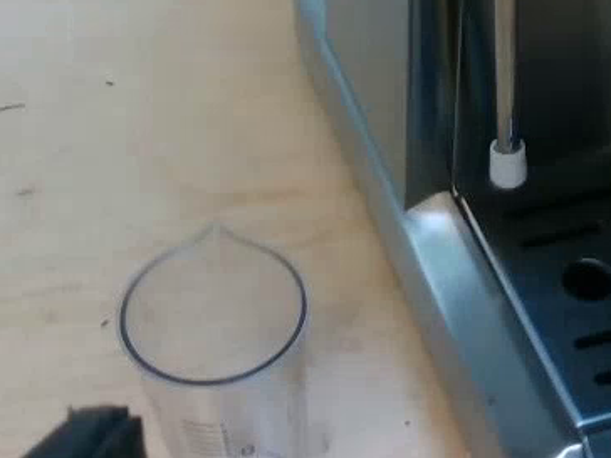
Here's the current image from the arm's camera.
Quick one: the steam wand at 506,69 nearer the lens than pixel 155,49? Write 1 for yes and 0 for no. 1
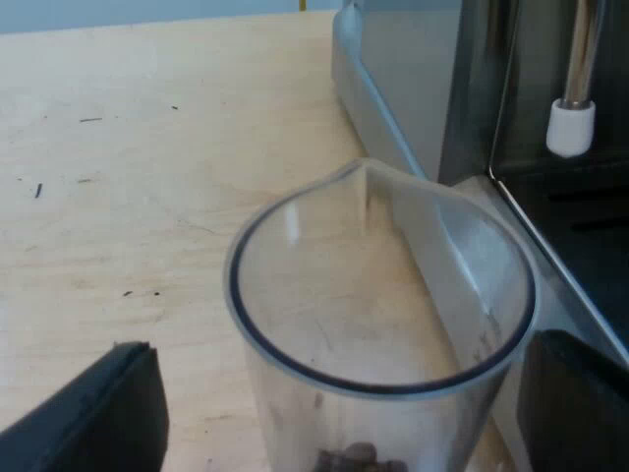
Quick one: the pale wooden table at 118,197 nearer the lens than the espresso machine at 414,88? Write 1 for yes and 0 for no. 0
